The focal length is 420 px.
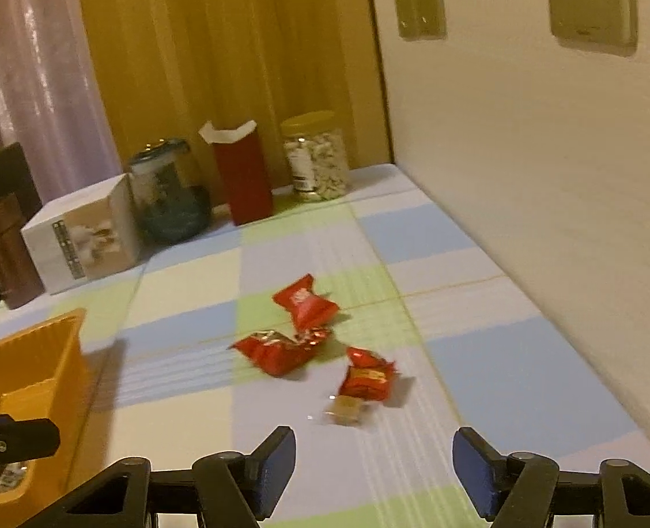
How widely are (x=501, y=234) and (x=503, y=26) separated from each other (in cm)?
22.2

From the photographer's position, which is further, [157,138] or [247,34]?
[157,138]

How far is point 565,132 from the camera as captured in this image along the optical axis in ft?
0.921

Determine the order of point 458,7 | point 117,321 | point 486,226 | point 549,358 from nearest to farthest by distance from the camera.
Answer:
point 549,358 → point 458,7 → point 486,226 → point 117,321

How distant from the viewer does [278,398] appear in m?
0.346

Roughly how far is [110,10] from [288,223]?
20.63 inches

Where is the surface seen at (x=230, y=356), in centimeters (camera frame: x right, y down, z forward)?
(-9.3, 8.8, 40.9)

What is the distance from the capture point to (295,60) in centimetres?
70.9

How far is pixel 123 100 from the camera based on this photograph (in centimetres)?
68.8

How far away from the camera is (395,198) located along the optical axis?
26.12 inches

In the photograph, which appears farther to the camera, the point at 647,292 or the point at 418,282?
the point at 418,282

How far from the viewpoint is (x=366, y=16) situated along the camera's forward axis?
68.4 cm

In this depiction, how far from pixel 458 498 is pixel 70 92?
1.759 m

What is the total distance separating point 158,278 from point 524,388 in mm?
513

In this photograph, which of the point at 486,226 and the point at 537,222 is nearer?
the point at 537,222

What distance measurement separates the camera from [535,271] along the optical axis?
0.378 meters

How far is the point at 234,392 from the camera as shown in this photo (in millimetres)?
364

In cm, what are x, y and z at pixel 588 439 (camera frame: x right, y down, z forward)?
(18.1, 11.6, 23.9)

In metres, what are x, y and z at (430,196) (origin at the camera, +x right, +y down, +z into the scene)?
(0.161, -0.107, 0.652)

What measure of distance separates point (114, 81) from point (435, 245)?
0.626m

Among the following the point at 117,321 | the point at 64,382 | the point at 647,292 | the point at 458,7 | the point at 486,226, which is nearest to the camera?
the point at 647,292

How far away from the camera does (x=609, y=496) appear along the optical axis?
0.059 metres

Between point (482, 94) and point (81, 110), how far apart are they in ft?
5.077
